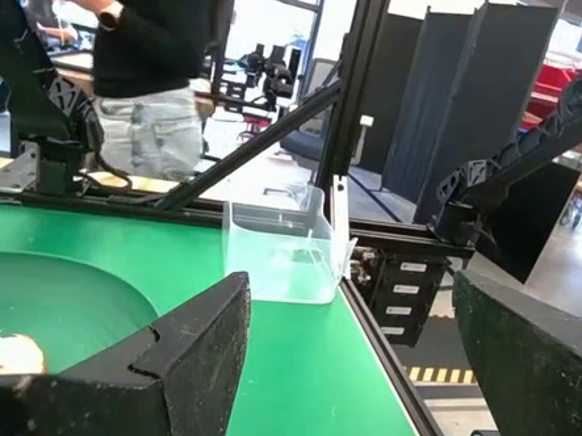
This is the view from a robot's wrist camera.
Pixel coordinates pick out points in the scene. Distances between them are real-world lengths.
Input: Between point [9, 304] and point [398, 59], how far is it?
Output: 3.534 m
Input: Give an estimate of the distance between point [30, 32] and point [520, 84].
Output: 2.669 m
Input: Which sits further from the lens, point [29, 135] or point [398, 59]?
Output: point [398, 59]
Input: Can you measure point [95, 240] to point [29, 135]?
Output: 0.157 m
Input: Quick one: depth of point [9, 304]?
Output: 0.352 m
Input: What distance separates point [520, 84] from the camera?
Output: 2.455 m
